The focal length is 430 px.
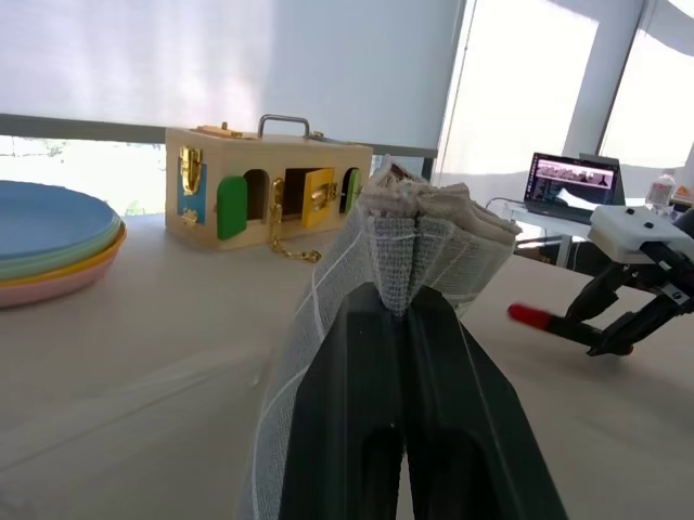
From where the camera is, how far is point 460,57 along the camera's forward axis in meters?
1.407

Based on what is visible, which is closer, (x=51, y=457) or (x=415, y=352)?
(x=415, y=352)

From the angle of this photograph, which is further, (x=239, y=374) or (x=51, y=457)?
(x=239, y=374)

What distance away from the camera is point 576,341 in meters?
0.358

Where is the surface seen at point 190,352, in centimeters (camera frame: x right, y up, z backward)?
(-11.0, -6.3, -30.1)

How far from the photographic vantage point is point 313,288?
0.141 metres

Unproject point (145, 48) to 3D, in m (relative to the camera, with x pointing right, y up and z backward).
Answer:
(-0.325, 0.348, -0.687)

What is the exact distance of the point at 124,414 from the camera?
235mm

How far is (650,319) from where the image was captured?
316mm

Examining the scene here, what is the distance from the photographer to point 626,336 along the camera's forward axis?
0.333 meters

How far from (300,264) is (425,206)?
0.427 meters

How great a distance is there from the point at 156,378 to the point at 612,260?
334 millimetres

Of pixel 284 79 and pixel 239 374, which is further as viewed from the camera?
pixel 284 79

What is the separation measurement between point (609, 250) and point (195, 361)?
0.295m

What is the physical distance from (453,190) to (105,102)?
0.747 meters

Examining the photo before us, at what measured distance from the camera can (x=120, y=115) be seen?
0.695 meters

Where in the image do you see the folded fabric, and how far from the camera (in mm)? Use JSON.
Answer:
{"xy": [428, 232], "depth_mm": 78}

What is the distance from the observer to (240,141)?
485 millimetres
